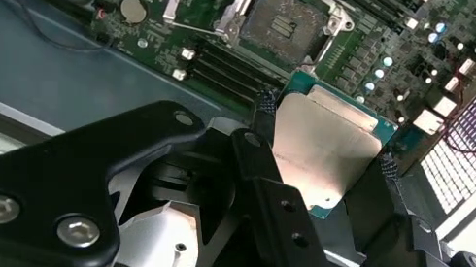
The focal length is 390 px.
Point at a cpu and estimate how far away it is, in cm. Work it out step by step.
Position in the image: (321, 149)
Endpoints: (275, 114), (361, 175)
Size in the image = √((361 - 275)² + (175 - 114)²) = 105 px
Real size ≈ 4.2 cm
Depth = focal length · real size / size in the image = 390 · 4.2 / 105 = 15.6 cm
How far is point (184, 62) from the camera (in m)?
0.325
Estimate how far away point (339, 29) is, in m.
0.321
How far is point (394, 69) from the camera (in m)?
0.341
